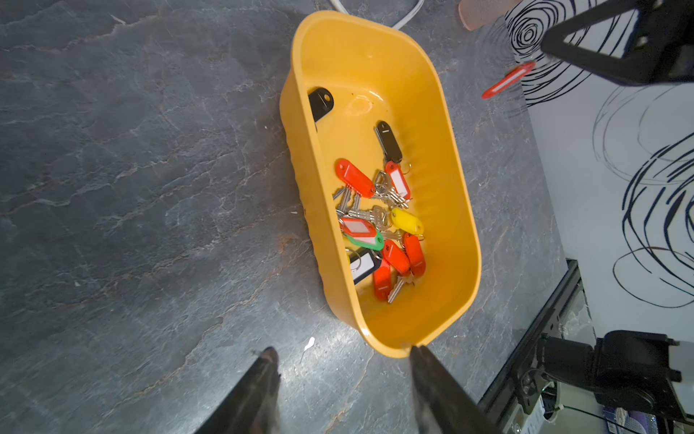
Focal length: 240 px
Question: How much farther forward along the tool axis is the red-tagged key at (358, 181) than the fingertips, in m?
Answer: 0.170 metres

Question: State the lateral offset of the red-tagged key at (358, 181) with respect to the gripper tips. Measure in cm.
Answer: 1.3 centimetres to the right

